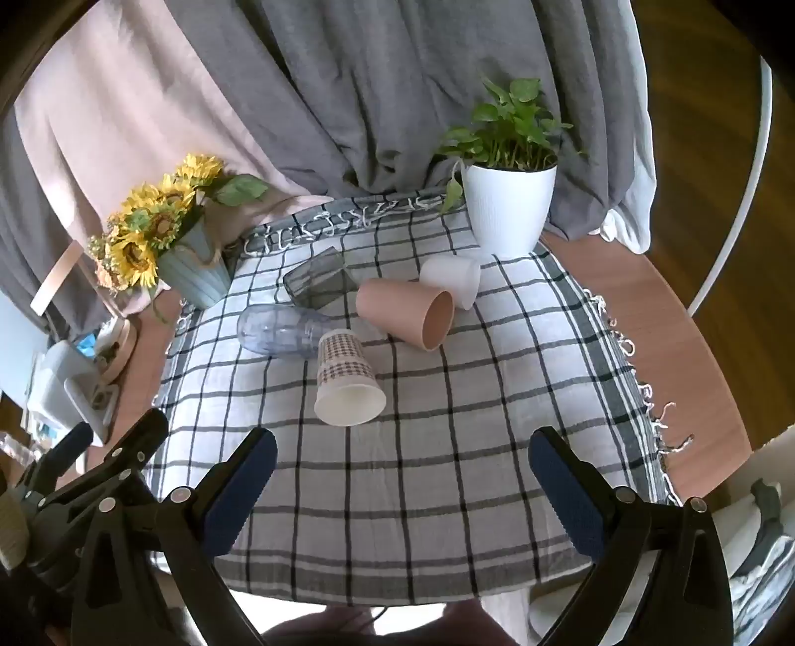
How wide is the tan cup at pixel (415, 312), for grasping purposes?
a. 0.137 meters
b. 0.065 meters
b
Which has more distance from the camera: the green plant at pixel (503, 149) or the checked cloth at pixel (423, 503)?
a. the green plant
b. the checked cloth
a
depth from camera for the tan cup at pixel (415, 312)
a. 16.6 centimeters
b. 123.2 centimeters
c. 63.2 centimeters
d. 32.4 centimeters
d
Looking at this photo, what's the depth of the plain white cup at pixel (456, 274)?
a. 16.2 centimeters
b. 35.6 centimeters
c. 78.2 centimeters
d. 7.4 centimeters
b
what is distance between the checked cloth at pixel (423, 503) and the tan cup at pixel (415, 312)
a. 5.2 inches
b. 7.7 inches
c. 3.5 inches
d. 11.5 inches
b
